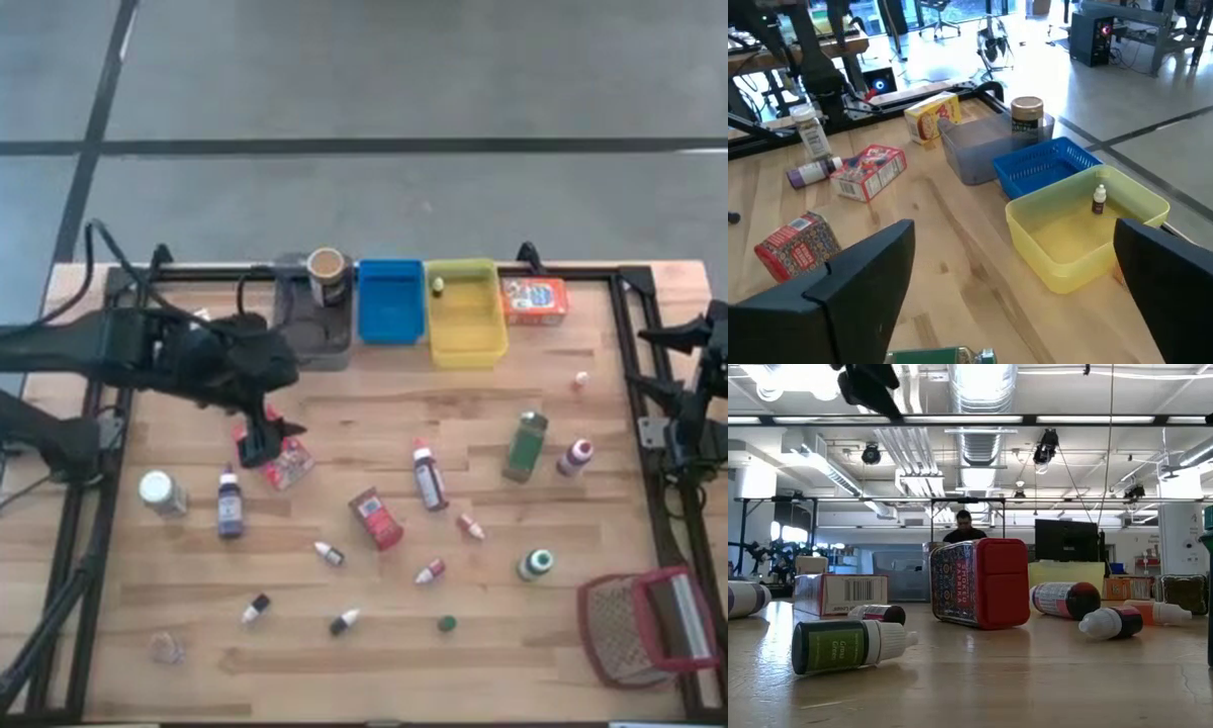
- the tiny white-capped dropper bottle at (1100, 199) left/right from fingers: Right by 149 mm
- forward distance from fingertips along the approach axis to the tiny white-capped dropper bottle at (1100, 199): 350 mm
